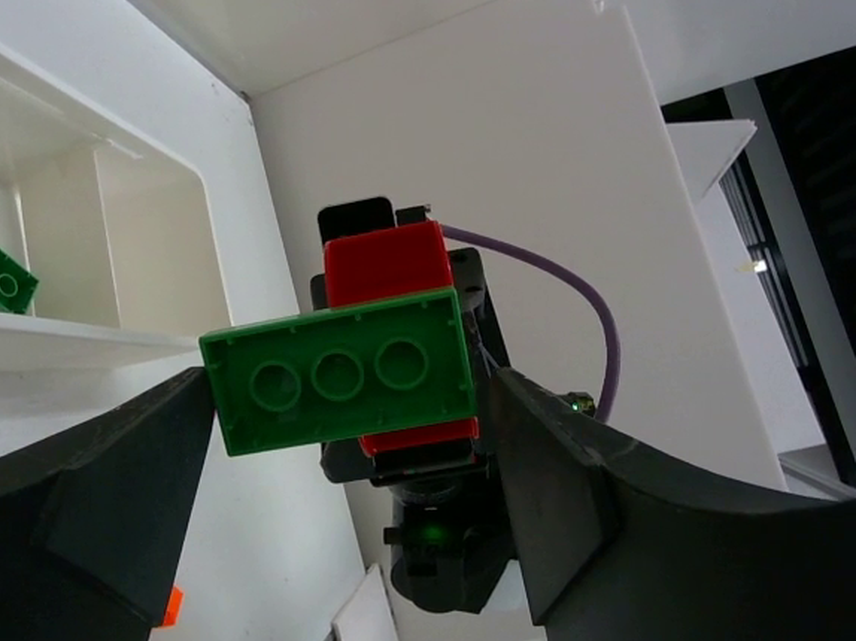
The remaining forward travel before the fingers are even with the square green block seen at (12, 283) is 13.5 centimetres.
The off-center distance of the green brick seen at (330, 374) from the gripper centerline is 0.6 centimetres to the left.
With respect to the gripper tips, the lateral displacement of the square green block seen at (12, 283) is 19.9 centimetres to the left.
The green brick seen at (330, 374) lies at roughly 13.8 centimetres from the camera.
